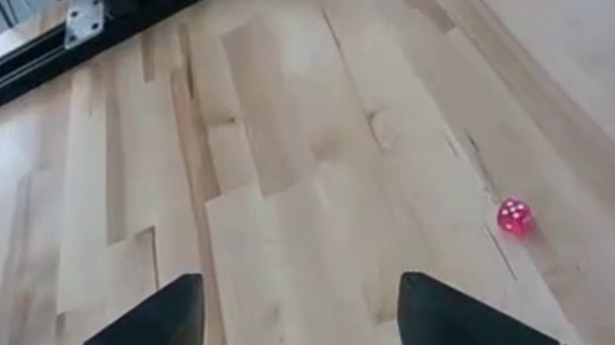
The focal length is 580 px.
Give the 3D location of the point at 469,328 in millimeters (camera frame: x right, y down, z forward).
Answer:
(22, 22, 83)

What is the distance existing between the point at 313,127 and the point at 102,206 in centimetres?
18.7

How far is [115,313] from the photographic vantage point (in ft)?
1.284

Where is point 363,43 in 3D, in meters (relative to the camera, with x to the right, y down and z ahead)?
(0.044, -0.104, 0.478)

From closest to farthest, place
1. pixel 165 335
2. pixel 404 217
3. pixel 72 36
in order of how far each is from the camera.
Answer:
pixel 165 335 → pixel 404 217 → pixel 72 36

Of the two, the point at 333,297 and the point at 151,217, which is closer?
the point at 333,297

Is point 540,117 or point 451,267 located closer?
point 451,267

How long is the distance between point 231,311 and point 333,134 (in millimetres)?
148

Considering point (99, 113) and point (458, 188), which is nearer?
point (458, 188)

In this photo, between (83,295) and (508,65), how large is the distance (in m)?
0.343

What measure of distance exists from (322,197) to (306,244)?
37 mm

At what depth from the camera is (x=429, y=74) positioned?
1.411 ft

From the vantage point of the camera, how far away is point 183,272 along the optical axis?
0.393m

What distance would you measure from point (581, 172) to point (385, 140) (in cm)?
12.2

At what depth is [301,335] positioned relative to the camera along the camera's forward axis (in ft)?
1.094

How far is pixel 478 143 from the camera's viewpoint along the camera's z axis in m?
0.376

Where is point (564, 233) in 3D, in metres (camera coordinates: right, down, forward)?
(0.135, 0.033, 0.320)

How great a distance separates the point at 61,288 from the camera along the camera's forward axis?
0.425 m

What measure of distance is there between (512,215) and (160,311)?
0.272 m

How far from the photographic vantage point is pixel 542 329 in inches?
11.52

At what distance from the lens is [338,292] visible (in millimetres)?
343

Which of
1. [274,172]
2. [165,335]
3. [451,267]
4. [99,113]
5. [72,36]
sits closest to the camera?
[165,335]

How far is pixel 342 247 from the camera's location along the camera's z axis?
1.189 ft
